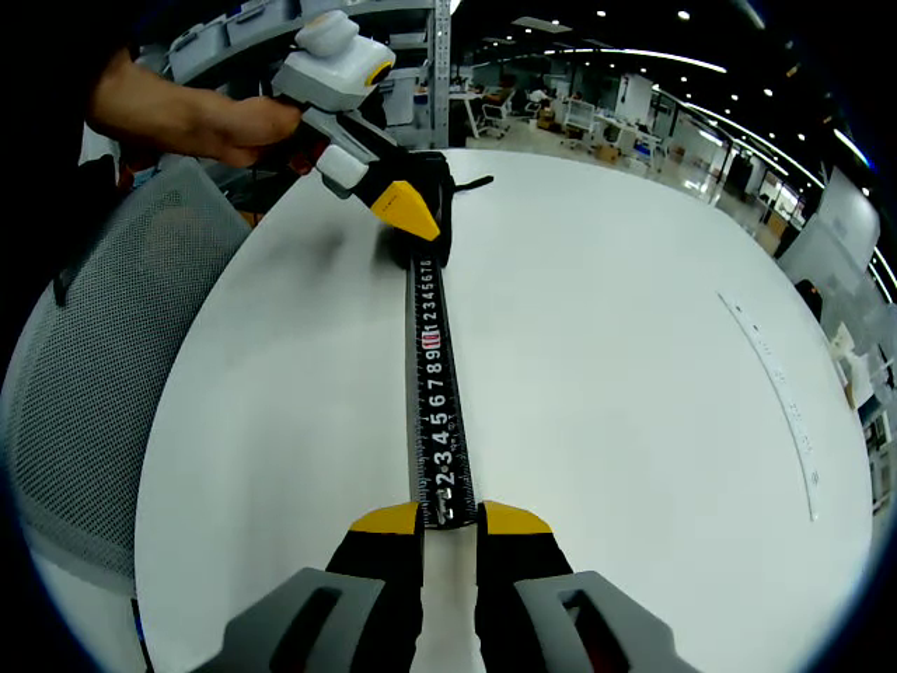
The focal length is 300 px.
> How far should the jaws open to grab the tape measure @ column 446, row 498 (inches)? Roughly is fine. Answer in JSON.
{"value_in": 1}
